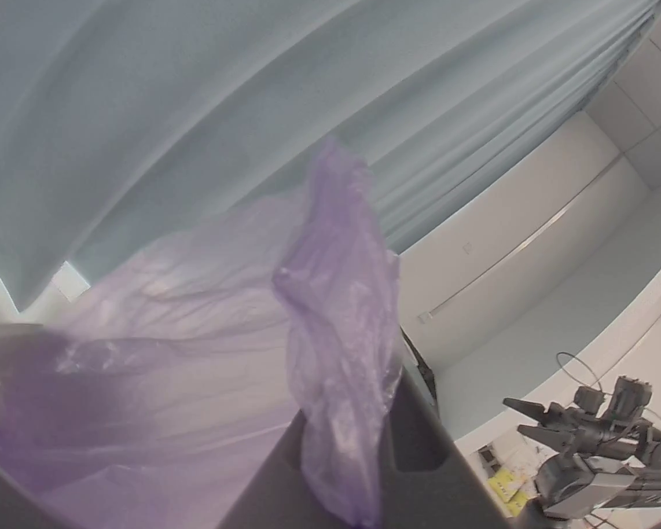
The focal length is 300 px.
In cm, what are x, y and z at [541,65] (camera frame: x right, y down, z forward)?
(63.9, -57.6, 63.7)

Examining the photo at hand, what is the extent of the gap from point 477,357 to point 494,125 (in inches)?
79.24

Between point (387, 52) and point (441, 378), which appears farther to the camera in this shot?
point (441, 378)

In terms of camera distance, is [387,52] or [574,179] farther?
[574,179]

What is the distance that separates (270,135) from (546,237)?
2.72 m

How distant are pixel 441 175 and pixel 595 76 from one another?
4.646 ft

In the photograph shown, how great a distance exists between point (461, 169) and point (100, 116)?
1292 mm

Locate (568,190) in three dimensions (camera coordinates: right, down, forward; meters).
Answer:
(2.128, -0.572, 2.142)

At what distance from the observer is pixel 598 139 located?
1976 mm

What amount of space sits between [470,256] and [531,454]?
187.7 centimetres

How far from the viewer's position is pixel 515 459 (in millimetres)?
2155

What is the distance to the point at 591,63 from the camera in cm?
89.9

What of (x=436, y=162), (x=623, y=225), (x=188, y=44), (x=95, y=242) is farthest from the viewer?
(x=623, y=225)

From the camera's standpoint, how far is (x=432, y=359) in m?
2.59

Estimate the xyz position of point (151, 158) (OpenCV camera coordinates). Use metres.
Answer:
(-0.188, -0.101, 0.274)

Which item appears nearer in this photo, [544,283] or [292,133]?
[292,133]

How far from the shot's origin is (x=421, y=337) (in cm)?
260.1

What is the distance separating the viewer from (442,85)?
0.51m

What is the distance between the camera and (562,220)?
86.15 inches

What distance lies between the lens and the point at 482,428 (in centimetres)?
143.9

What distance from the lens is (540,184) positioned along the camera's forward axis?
7.257 ft

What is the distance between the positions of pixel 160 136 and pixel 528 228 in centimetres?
278.4

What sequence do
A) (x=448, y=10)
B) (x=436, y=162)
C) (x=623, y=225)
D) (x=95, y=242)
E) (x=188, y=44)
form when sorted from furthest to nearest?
(x=623, y=225) → (x=436, y=162) → (x=95, y=242) → (x=448, y=10) → (x=188, y=44)
